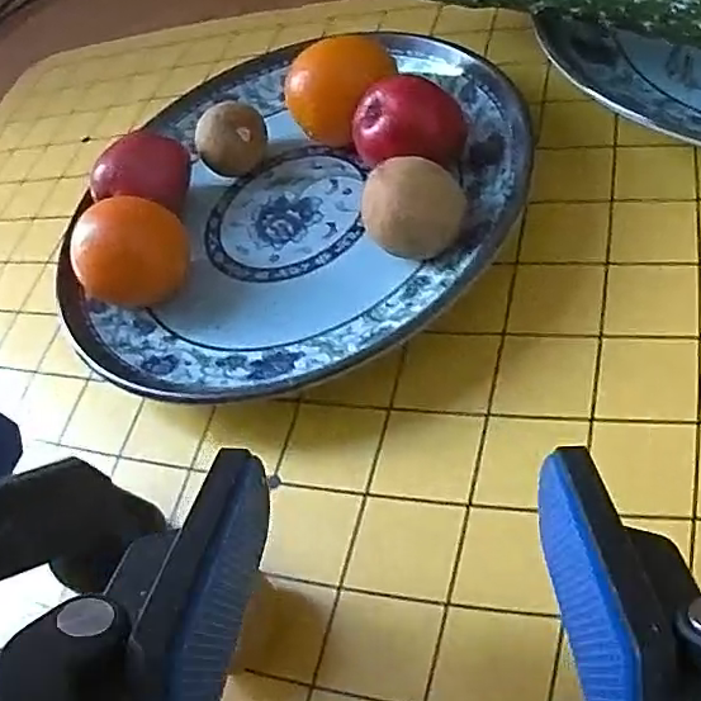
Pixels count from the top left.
**Question:** Given a 0.04 metres finger opening, is the brown round fruit at (416, 208) too wide?
**Answer:** No

**Question:** In the photo, is the brown round fruit at (416, 208) right or left of the fruit plate at (289, 293)?
**Answer:** Right

